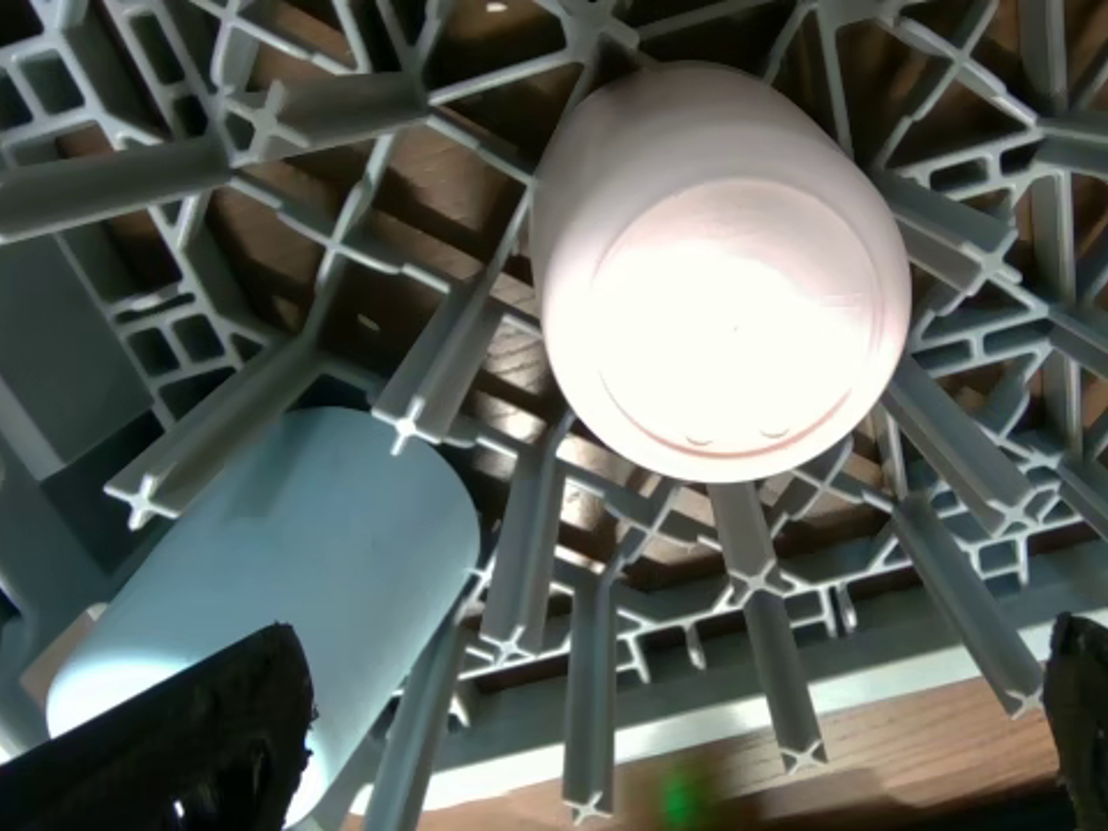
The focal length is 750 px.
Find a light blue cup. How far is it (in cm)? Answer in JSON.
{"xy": [275, 575], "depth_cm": 15.8}
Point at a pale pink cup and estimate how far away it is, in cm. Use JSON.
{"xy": [723, 264], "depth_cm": 10.9}
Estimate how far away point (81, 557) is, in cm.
17.8
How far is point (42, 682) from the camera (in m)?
0.160
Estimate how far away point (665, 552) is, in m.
0.261
